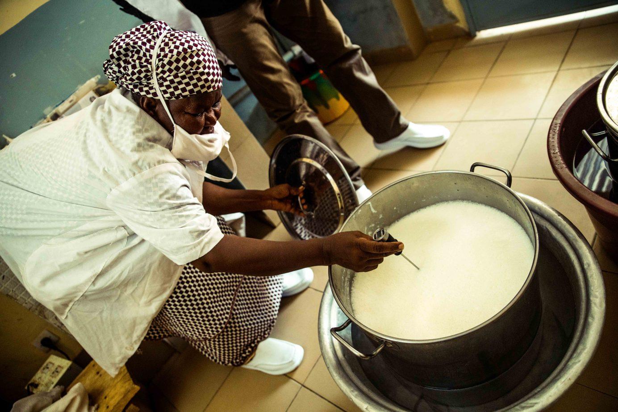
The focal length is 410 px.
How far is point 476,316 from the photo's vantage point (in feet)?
3.02

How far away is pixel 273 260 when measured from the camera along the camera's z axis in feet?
3.61

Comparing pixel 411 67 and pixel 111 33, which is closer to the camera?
pixel 111 33

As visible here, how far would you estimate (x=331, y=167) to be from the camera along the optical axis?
1.49m

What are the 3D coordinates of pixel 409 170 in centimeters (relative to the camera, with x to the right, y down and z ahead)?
(52, -18, 210)

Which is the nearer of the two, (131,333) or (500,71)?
(131,333)

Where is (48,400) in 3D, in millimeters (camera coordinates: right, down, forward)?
(-931, 693, 1459)

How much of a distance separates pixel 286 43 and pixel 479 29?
4.22 ft

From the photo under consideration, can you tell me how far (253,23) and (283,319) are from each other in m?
1.28

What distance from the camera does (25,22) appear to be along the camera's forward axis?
154cm

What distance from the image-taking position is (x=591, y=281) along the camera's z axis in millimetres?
896

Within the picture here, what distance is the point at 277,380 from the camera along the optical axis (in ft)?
5.30

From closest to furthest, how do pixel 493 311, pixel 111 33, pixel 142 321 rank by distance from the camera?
pixel 493 311 → pixel 142 321 → pixel 111 33

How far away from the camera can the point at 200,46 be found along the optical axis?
0.99m

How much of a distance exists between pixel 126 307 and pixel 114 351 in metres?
0.18

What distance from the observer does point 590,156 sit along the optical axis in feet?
4.01

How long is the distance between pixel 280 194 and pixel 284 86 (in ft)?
1.88

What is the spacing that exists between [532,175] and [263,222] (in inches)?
51.4

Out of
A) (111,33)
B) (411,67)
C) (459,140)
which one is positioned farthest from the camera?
(411,67)

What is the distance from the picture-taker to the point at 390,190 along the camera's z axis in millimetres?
1176

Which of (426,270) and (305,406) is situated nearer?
(426,270)

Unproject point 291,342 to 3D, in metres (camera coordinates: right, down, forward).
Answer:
(-0.07, 0.57, 1.70)

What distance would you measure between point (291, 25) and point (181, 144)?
1065 millimetres
